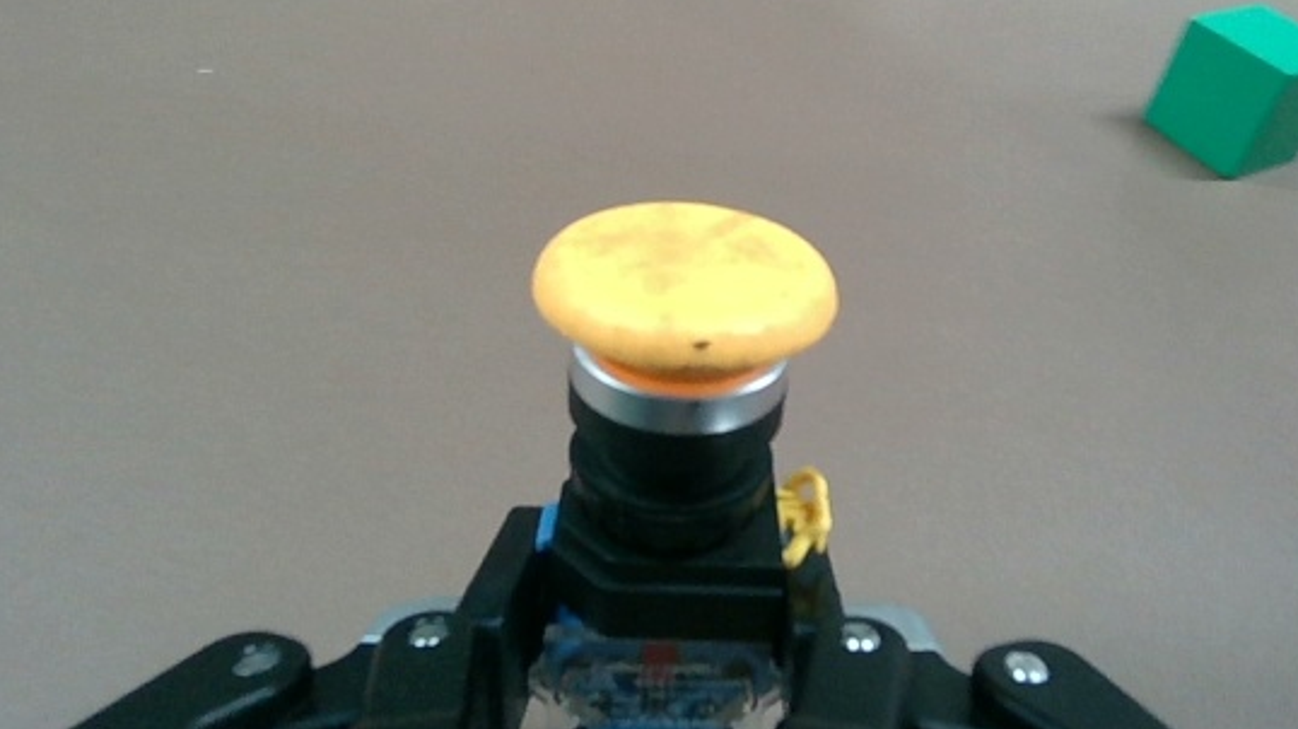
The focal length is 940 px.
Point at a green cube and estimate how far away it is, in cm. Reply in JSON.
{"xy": [1248, 90], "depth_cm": 36.2}
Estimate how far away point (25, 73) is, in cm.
32.9
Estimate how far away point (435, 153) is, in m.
0.33
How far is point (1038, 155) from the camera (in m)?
0.38
